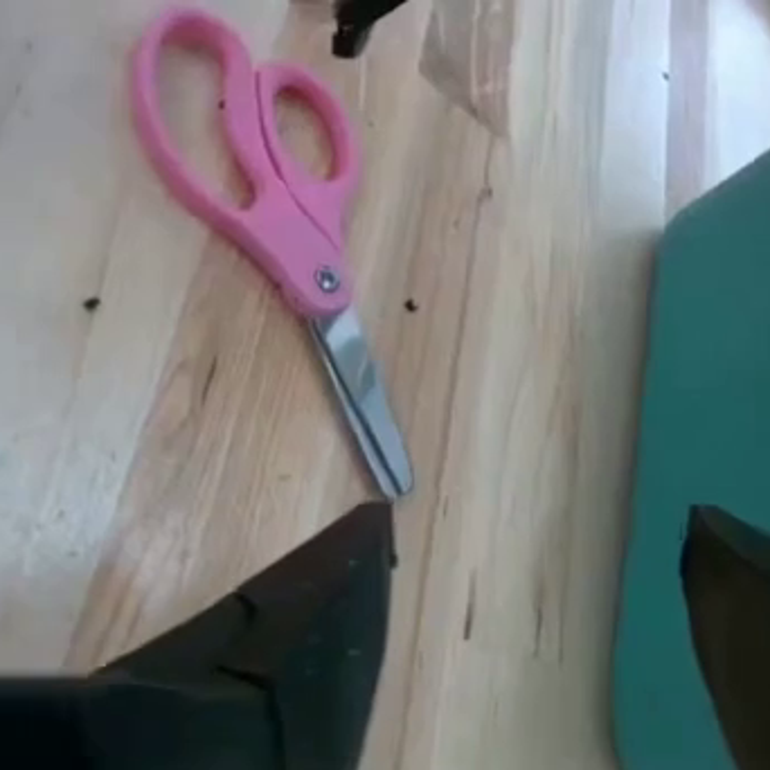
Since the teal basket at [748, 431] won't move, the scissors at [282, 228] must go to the right in the image to meet it.
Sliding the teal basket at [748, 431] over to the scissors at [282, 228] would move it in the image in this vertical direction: up.
